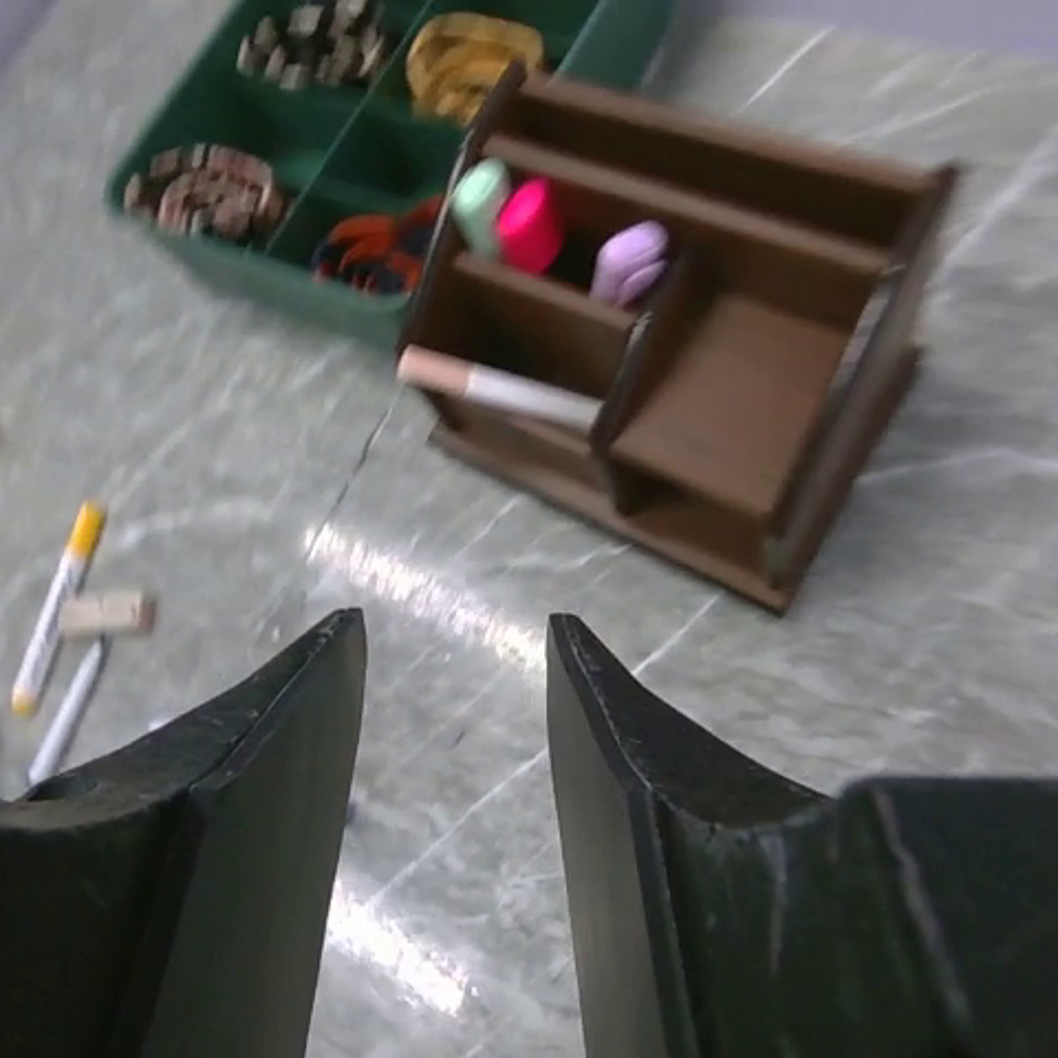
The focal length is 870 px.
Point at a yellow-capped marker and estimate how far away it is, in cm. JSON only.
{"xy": [84, 534], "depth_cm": 51.4}
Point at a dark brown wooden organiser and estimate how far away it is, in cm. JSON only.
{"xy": [752, 386], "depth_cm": 33.8}
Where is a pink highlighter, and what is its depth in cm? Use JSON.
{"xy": [532, 230], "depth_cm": 35.9}
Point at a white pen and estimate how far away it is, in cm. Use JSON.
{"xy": [71, 704], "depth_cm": 47.3}
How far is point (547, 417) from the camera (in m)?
0.398
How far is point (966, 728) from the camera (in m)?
0.354
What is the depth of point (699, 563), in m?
0.391
